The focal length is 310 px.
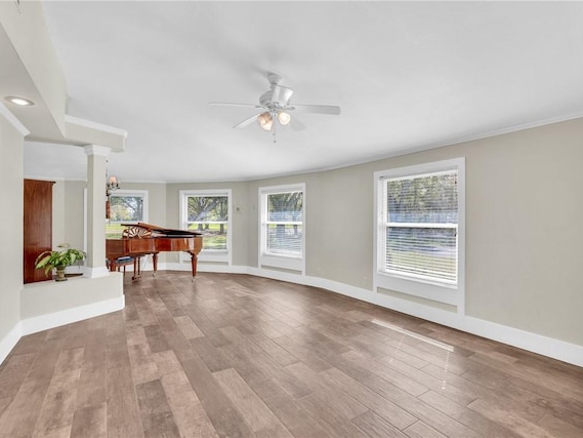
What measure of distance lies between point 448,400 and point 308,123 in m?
2.98

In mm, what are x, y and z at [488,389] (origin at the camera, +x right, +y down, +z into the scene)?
(1491, 1289, 2307)

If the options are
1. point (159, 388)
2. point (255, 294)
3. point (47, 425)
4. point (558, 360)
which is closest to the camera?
point (47, 425)

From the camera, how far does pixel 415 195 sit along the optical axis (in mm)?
4124

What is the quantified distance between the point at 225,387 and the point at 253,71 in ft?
8.21

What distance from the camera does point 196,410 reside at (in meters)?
2.07

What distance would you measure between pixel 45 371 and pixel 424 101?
3954 mm

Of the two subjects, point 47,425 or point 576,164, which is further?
point 576,164

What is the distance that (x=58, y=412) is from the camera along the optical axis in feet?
6.75

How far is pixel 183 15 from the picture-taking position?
1.99 meters

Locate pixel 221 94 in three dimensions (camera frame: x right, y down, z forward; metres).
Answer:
(-0.68, -1.21, 3.04)

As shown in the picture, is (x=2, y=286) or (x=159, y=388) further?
(x=2, y=286)

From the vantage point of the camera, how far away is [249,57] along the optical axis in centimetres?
237

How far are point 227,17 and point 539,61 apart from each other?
6.81ft

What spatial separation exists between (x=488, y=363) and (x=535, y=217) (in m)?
1.46

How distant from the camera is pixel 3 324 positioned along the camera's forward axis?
9.27 feet

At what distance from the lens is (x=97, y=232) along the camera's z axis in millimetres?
4020

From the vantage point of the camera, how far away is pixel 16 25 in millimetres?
1671

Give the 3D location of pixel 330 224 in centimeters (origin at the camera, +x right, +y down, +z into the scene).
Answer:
(69, 9, 543)

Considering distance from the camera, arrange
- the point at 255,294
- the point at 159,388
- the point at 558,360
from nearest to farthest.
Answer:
the point at 159,388 < the point at 558,360 < the point at 255,294

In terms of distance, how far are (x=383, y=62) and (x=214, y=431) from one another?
2722 millimetres

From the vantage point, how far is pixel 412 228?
4164 millimetres
